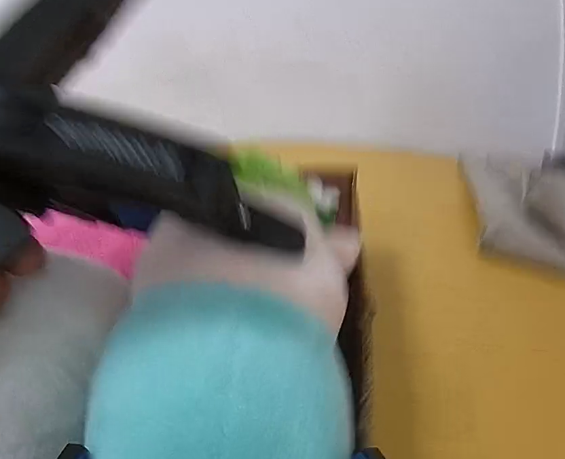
Distance of point [472, 22] from the lens? Tell me briefly.

It's roughly 0.66 metres from the lens.

What's the depth of point [275, 98] in this frame? Tell me briefly.

The camera is 0.80 metres from point [275, 98].

Estimate, in the real 3D scene, the distance from point [472, 22] to point [275, 98]. Tell me briefly.

Looks like 0.42 metres.

What's the depth of point [144, 3] in this frame? Tell me briefly.

I'd estimate 0.73 metres.

From the camera's point of view, is point [352, 69] or point [470, 274] farther away? Tell me briefly.

Point [352, 69] lies farther out.

How far is point [235, 42] located from point [144, 3]? Tell me briefly.

Around 0.20 metres.

For this image, determine the depth of point [374, 222]. Tell me briefly.

0.50 metres from the camera.

From where this photo was taken, how far away is point [235, 42]? Tell me briefly.

Roughly 0.75 metres from the viewpoint.

